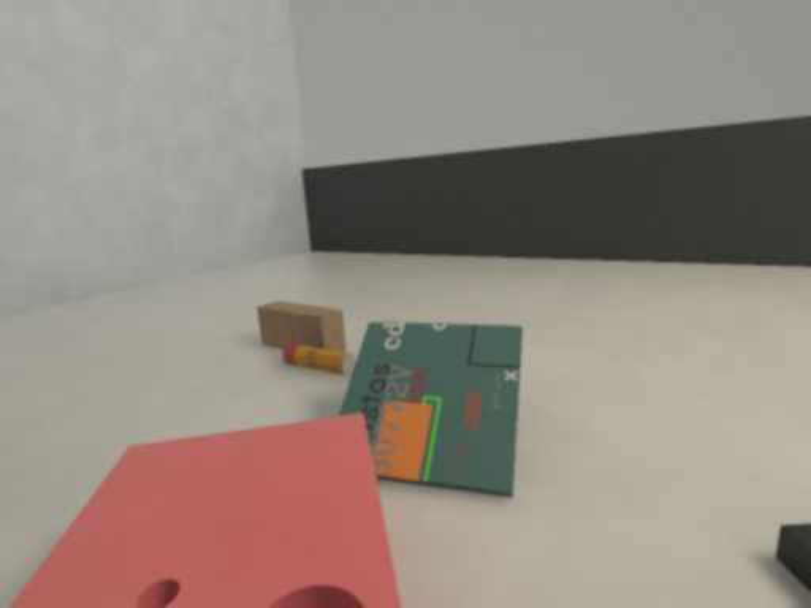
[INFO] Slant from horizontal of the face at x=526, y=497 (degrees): 0
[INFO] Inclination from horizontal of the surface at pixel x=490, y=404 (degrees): 34
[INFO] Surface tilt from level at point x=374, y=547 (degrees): 0
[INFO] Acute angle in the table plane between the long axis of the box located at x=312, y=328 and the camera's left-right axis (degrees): 36
